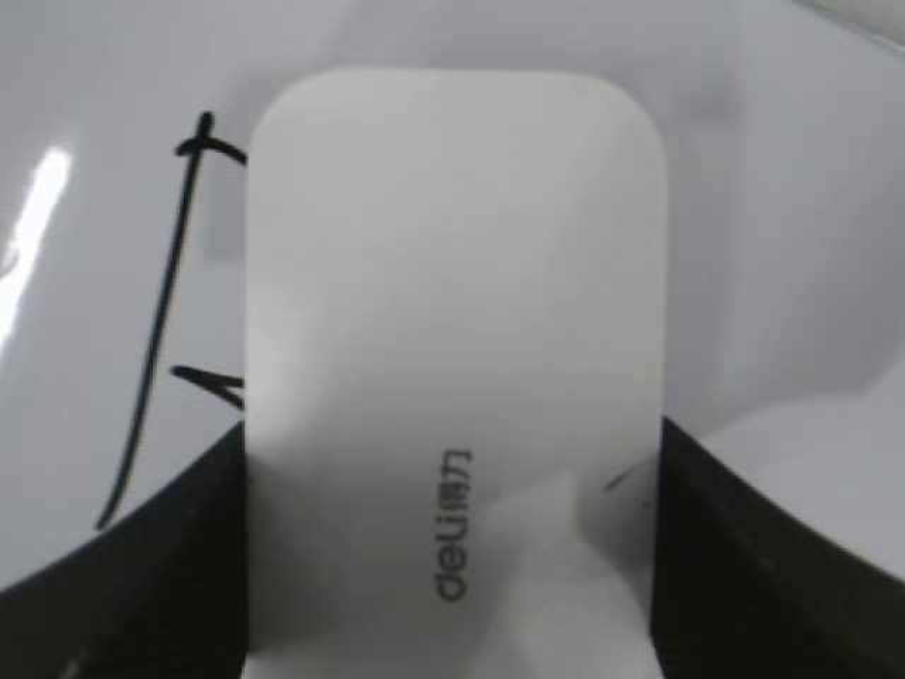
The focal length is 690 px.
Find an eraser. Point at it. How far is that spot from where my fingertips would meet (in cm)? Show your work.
Where the fingertips would meet: pixel (449, 459), depth ≈ 12.1 cm
Eraser: pixel (453, 340), depth ≈ 10.0 cm
Ahead = object depth - fingertip depth = 10.0 - 12.1 = -2.1 cm
Right of the fingertips ≈ 0.1 cm
Down from the fingertips ≈ -2.2 cm
Straight-line distance = sqrt(ahead^2 + right^2 + down^2) = sqrt((-2.1)^2 + 0.1^2 + (-2.2)^2) = 3.0 cm
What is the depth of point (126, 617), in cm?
6.6
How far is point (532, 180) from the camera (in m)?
0.100
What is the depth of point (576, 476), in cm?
10.0
